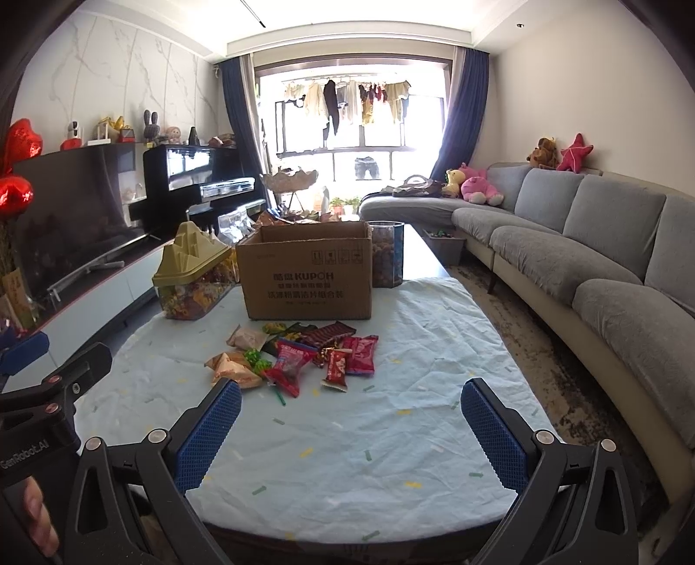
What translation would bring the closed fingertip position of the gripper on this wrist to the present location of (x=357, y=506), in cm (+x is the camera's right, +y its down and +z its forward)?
(0.5, 14.9, 5.8)

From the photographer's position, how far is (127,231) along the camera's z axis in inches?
55.05

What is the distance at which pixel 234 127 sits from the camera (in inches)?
92.51

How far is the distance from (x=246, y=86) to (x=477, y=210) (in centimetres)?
276.2

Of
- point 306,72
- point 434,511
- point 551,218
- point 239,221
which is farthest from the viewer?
point 306,72

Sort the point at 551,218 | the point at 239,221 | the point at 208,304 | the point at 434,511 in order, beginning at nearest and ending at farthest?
the point at 434,511 < the point at 208,304 < the point at 239,221 < the point at 551,218

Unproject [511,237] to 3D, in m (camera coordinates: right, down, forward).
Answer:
(0.770, -0.297, 1.099)

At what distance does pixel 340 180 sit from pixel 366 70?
1942 millimetres

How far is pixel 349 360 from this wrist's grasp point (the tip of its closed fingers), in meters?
0.24

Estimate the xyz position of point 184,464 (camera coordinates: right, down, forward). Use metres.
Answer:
(-0.050, 0.049, 0.057)

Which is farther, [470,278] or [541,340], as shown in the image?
[470,278]

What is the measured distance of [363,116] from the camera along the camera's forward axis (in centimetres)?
299.6

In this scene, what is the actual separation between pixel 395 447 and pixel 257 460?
14.6 cm

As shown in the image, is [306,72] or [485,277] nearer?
[485,277]

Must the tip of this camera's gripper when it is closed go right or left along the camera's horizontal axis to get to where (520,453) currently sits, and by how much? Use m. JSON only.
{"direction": "right", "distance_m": 0.048}

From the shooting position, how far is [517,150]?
2.04 meters

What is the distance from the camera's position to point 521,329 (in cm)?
109.8

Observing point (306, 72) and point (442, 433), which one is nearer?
point (442, 433)

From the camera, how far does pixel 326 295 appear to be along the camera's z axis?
0.46m

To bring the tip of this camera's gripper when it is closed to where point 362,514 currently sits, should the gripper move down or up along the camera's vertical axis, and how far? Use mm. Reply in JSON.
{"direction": "down", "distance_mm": 152}

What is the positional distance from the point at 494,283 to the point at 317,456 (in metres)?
1.50

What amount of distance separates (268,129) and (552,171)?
4025mm

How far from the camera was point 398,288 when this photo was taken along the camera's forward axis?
0.59 metres

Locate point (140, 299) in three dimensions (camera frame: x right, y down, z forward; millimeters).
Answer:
(-1239, -1, 1220)

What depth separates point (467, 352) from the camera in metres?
0.38

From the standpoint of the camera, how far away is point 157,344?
0.41m

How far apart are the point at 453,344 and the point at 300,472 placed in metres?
0.29
